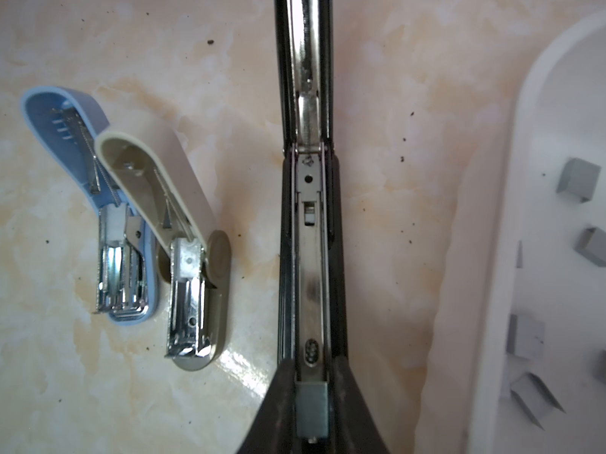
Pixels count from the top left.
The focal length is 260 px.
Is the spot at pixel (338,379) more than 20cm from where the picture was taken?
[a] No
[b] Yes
a
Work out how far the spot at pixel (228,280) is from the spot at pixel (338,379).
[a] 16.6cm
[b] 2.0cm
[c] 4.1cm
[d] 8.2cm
d
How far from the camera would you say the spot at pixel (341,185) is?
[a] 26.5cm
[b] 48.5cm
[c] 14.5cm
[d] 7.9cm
c
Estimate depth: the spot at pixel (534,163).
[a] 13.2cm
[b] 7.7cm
a
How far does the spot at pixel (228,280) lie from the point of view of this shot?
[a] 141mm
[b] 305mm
a
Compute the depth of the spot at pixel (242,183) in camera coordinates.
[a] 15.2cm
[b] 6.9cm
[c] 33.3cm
a
